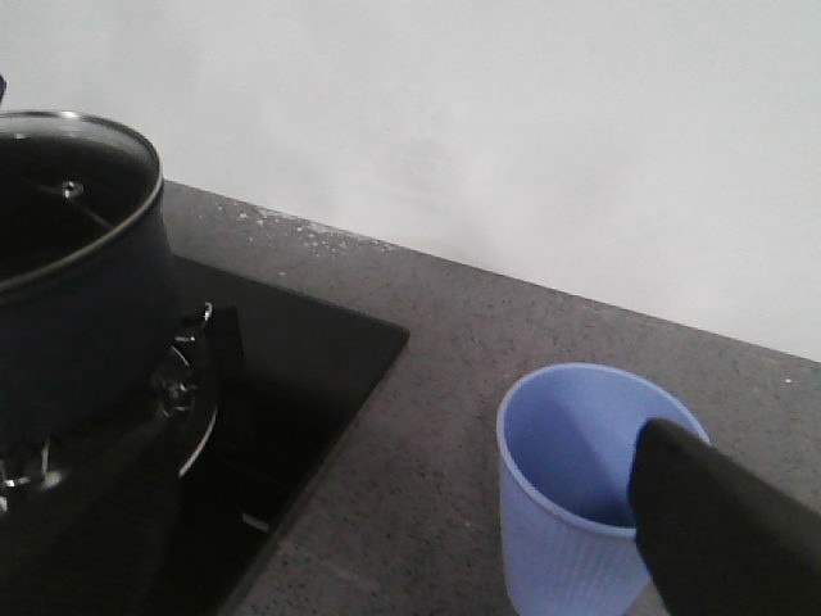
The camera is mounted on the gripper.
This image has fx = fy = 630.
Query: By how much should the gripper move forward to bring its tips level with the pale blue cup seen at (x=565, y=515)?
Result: About 0.082 meters.
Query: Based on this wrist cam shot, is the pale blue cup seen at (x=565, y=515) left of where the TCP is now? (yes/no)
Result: No.
